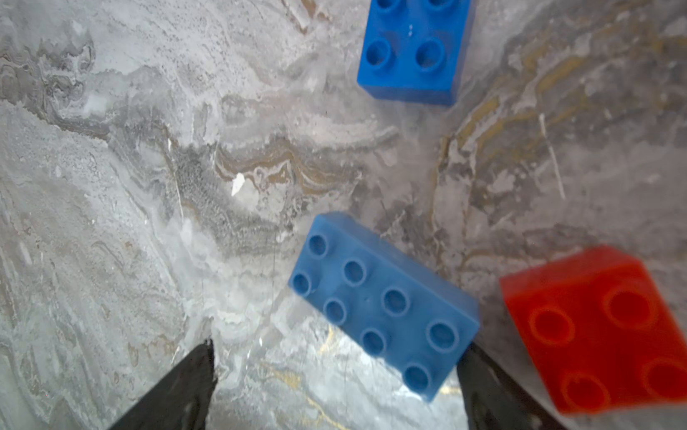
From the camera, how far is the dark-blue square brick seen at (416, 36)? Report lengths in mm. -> 87 mm
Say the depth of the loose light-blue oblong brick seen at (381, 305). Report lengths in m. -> 0.097 m
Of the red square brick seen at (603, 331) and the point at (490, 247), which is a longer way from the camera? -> the point at (490, 247)
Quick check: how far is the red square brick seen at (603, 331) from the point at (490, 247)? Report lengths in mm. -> 35 mm
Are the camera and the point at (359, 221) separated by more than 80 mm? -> yes
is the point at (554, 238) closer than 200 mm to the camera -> yes
